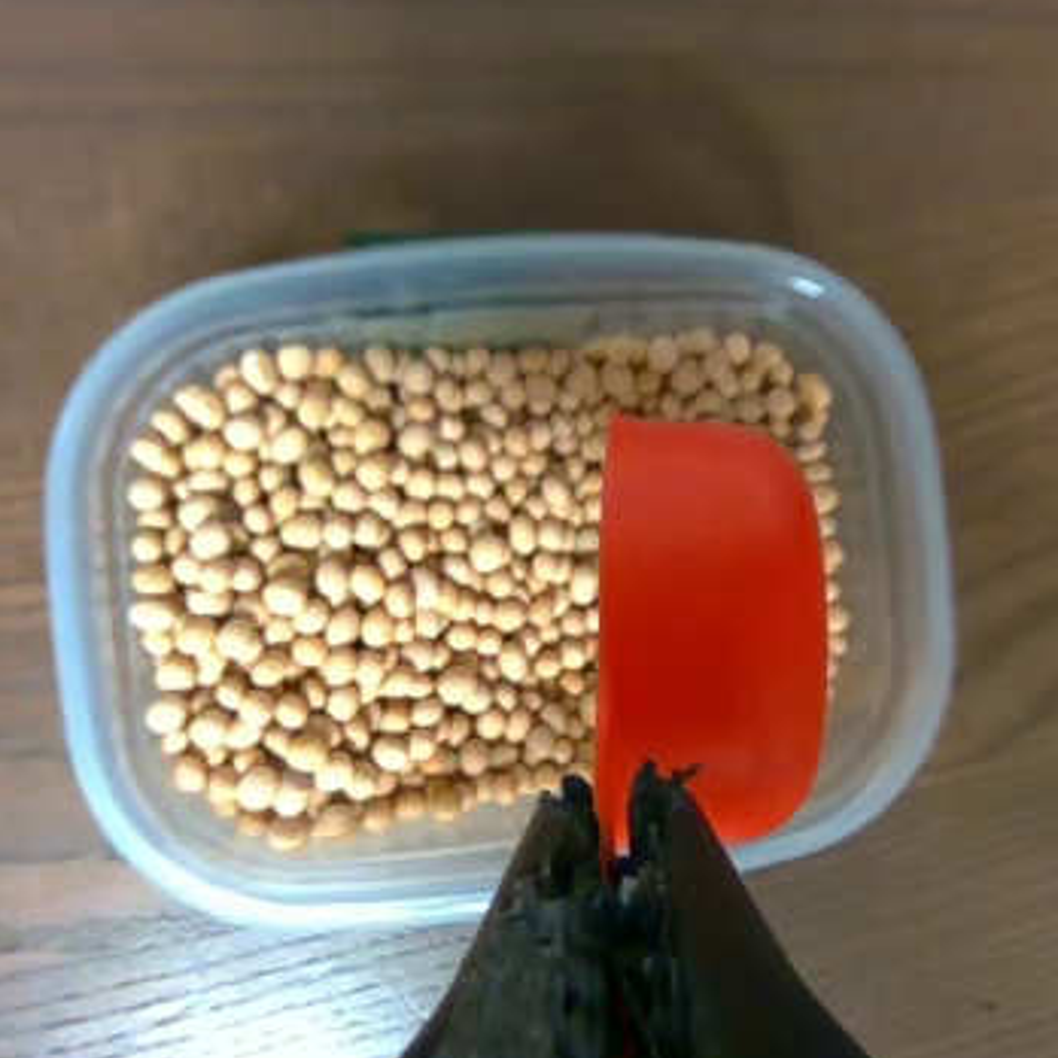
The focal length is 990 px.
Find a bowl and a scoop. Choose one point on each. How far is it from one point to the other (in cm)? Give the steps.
Bowl: at (515, 290), depth ≈ 18.4 cm
Scoop: at (709, 536), depth ≈ 12.9 cm
Offset in the image plane ≈ 5.4 cm
Depth offset = 18.4 − 12.9 = 5.5 cm
Distance = √(offset in the image plane² + depth offset²) = √(5.4² + 5.5²) = 7.7 cm
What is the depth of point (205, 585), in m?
0.175
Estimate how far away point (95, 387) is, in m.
0.164
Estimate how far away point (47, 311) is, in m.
0.231
